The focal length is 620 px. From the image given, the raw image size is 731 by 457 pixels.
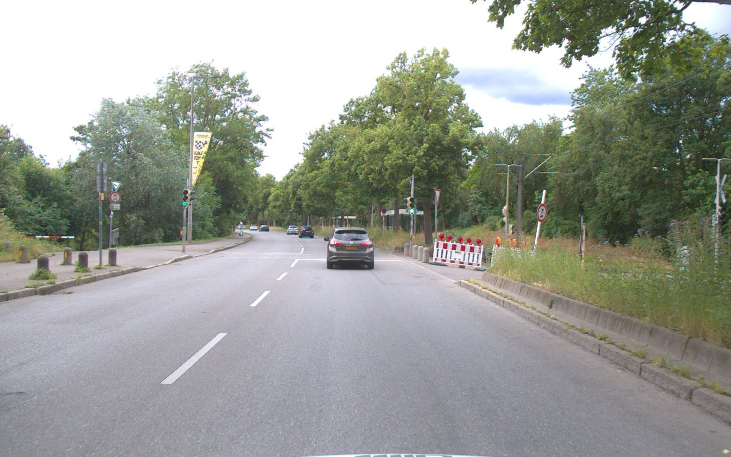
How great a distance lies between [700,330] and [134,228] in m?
44.3

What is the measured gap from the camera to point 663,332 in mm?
7157

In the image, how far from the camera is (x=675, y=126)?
3840 centimetres

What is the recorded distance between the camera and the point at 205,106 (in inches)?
2658

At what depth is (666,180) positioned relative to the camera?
1484 inches

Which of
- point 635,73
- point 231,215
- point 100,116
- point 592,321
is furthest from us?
point 231,215

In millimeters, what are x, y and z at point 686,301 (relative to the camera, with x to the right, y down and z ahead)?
(3619, 783, 6939)

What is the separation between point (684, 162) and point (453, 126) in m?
16.5

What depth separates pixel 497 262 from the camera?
15.9 m

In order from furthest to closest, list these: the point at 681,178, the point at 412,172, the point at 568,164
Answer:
the point at 568,164 > the point at 681,178 > the point at 412,172

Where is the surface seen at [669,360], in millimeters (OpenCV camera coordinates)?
(3151, 1305, 6387)

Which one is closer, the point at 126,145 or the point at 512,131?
the point at 126,145

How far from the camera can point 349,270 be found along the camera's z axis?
2177 cm

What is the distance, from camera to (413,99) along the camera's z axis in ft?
123

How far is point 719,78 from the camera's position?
32685 mm

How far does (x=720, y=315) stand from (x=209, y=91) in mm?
58529

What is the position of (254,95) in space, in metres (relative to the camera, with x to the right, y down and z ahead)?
(-11.04, -12.62, 61.67)

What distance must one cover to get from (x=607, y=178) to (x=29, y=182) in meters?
39.7

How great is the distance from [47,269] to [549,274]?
1462 cm

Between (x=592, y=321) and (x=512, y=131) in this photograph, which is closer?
(x=592, y=321)

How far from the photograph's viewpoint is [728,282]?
724 centimetres

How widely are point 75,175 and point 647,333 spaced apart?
4637cm

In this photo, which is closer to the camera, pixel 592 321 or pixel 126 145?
pixel 592 321
